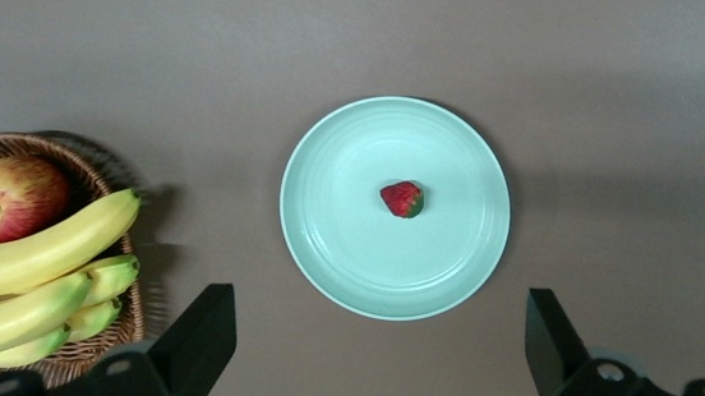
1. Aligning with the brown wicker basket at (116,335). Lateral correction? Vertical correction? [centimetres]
left: 28.1 cm, down: 16.7 cm
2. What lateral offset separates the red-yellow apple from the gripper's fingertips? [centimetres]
left: 31.4 cm
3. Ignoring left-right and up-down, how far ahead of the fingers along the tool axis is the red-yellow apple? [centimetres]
24.5 cm
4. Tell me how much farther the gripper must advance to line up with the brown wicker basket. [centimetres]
30.3 cm
